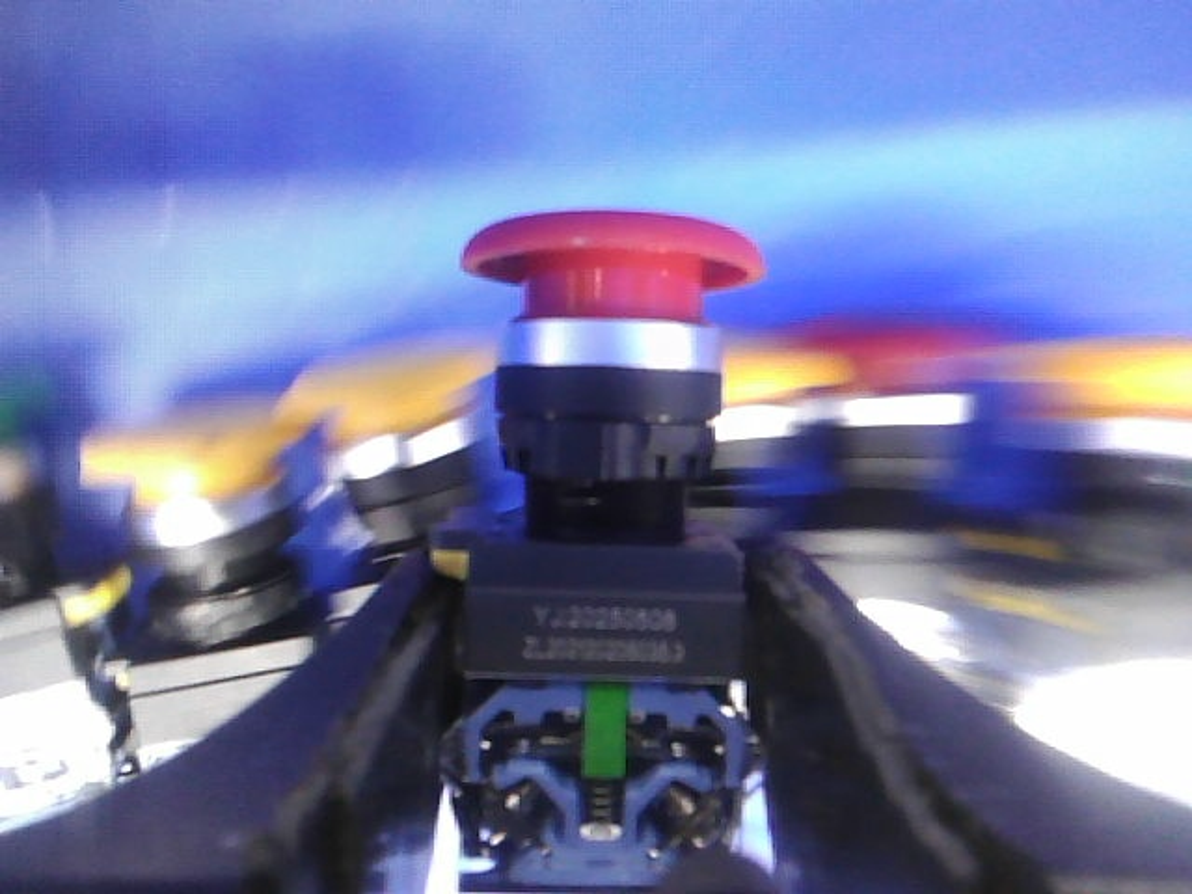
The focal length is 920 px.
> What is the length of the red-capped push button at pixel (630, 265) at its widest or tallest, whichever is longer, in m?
~0.035 metres.
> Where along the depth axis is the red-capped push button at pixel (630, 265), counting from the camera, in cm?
~10.0 centimetres.
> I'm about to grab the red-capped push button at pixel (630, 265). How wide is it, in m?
~0.011 metres.
